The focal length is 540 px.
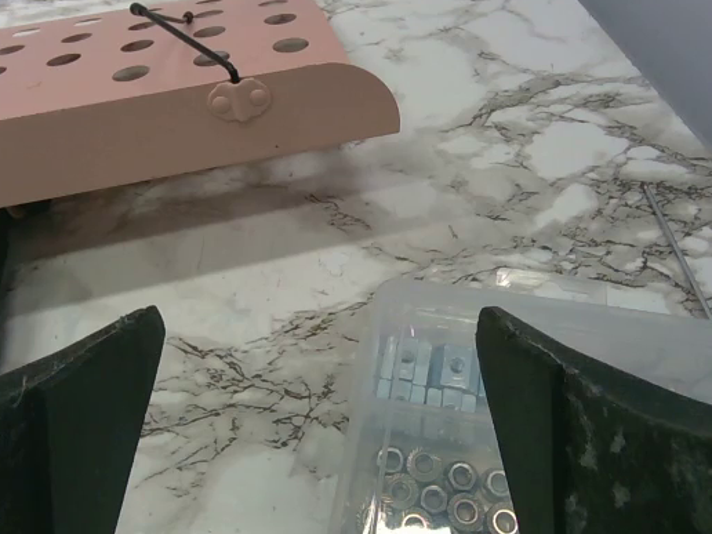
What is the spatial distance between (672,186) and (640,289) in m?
0.072

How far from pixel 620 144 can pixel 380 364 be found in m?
0.191

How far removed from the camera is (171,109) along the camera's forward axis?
190 millimetres

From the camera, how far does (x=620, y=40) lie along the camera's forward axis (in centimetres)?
38.9

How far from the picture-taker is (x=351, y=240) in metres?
0.274

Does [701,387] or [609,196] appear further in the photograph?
[609,196]

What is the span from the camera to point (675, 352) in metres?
0.189

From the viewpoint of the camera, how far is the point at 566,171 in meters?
0.295

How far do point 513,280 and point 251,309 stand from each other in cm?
12.4

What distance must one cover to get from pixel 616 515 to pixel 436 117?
27.5 cm

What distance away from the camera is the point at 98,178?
20.2 cm

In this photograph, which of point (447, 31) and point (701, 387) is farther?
point (447, 31)

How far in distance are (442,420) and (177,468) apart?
107 mm

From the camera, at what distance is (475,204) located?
0.284 meters

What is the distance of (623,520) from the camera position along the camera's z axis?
3.00 inches

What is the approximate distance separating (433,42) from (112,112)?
9.82 inches

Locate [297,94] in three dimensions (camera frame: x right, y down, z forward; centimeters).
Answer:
(-2.2, -6.4, 19.7)

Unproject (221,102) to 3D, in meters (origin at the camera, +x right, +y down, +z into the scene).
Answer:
(-0.048, -0.059, 0.191)

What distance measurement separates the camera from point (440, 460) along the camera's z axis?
0.681ft

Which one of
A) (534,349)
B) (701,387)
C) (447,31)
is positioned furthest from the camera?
(447,31)

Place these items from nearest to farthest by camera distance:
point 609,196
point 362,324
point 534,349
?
point 534,349, point 362,324, point 609,196

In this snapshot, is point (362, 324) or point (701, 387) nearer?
point (701, 387)

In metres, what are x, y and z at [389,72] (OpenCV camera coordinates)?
(0.022, -0.127, 0.349)
